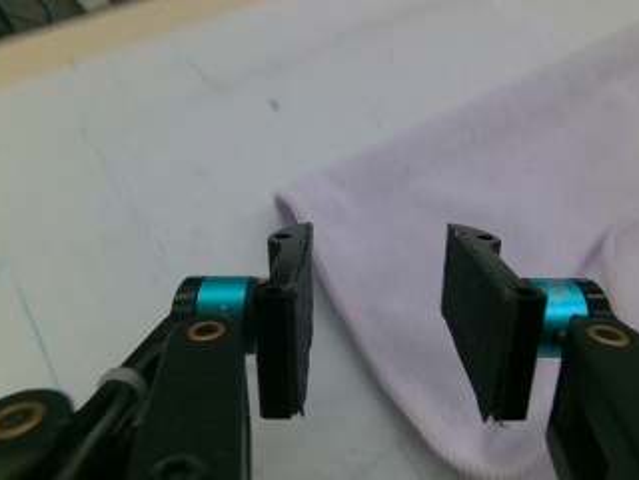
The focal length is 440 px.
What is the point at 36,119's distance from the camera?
0.758 ft

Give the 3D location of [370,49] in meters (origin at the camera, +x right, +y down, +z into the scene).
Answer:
(0.032, -0.119, 0.268)

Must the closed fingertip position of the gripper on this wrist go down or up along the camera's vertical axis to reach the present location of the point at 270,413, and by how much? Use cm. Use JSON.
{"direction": "down", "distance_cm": 2.3}

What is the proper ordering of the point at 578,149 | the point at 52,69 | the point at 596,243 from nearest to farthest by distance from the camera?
the point at 596,243 → the point at 578,149 → the point at 52,69

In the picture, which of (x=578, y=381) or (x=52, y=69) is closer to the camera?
(x=578, y=381)

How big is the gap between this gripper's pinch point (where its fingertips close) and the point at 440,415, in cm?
7.7

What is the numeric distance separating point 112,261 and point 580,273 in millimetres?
204

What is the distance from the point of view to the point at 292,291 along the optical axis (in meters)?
0.076

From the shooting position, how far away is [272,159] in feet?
0.718

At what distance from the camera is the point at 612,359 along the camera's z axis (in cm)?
6.2

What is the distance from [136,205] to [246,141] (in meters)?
0.062

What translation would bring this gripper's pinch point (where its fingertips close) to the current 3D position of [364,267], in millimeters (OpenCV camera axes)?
(5, 4, 75)

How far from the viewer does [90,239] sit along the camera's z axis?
0.634 ft

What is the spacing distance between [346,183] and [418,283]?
0.061 metres

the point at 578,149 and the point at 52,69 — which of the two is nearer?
the point at 578,149

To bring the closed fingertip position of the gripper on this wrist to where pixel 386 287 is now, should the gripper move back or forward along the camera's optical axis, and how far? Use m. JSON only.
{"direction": "forward", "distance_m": 0.070}

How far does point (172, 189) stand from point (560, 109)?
21.7cm

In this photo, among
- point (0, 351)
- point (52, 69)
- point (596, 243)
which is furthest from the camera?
point (52, 69)

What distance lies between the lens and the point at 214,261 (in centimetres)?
18.8

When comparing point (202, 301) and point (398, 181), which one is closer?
point (202, 301)

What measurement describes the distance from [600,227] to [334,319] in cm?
13.5

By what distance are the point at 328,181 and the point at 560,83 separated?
162 mm

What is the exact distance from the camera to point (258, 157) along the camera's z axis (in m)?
0.219

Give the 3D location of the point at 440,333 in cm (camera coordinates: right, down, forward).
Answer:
(4.9, 3.7, 17.3)

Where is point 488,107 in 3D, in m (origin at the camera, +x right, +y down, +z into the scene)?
(0.096, -0.075, 0.241)

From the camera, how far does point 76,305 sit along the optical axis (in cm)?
17.7

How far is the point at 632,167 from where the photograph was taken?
0.220 metres
